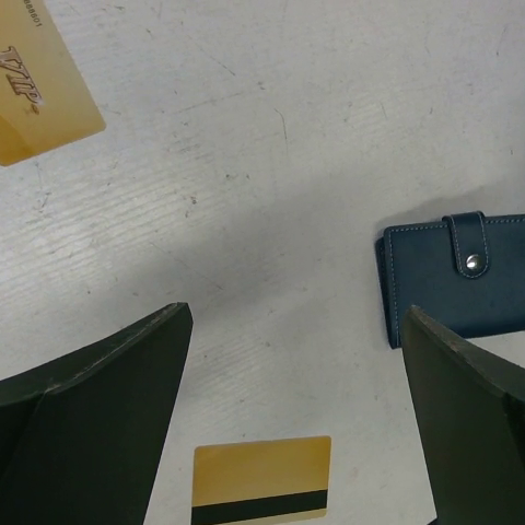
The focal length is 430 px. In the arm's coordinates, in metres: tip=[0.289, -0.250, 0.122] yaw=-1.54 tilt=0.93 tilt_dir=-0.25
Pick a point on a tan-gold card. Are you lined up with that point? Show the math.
Tan-gold card: pixel (24, 95)
Spot straight below the gripper: (239, 294)
Offset right in the picture ≈ -0.107 m
Offset up in the picture ≈ 0.100 m
Picture right, in the arm's axes = (cos(yaw), sin(yaw)) = (cos(-1.54), sin(-1.54)) = (0.031, -1.000)
Picture up, in the arm's axes = (-sin(yaw), cos(yaw)) = (1.000, 0.031)
Move = offset right * picture right + offset up * picture up = -0.107 * (0.031, -1.000) + 0.100 * (1.000, 0.031) = (0.097, 0.110) m
Target = tip + move = (0.289, -0.250) + (0.097, 0.110) = (0.386, -0.140) m
Distance to move = sqrt(0.097^2 + 0.110^2) = 0.147 m
Lined up (within 0.02 m)? 0.147 >= 0.02, so no
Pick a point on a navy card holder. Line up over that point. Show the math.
Navy card holder: pixel (471, 268)
Spot straight below the gripper: (239, 294)
Offset right in the picture ≈ 0.138 m
Offset up in the picture ≈ 0.017 m
Picture right, in the arm's axes = (cos(yaw), sin(yaw)) = (cos(-1.54), sin(-1.54)) = (0.031, -1.000)
Picture up, in the arm's axes = (-sin(yaw), cos(yaw)) = (1.000, 0.031)
Move = offset right * picture right + offset up * picture up = 0.138 * (0.031, -1.000) + 0.017 * (1.000, 0.031) = (0.021, -0.137) m
Target = tip + move = (0.289, -0.250) + (0.021, -0.137) = (0.310, -0.387) m
Distance to move = sqrt(0.021^2 + (-0.137)^2) = 0.139 m
Already lined up (within 0.02 m)? 0.139 >= 0.02, so no
